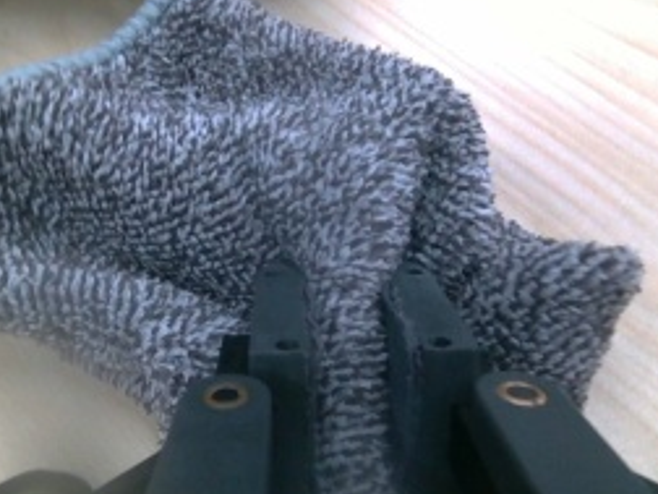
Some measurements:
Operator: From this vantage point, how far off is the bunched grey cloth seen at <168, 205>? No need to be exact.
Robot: 10 centimetres
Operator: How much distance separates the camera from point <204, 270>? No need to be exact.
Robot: 10 centimetres
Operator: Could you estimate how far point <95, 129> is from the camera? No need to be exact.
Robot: 10 centimetres
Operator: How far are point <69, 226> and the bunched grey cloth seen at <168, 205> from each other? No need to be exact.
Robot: 2 centimetres
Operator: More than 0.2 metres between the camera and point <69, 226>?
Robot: no
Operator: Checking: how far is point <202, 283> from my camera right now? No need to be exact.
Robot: 10 centimetres
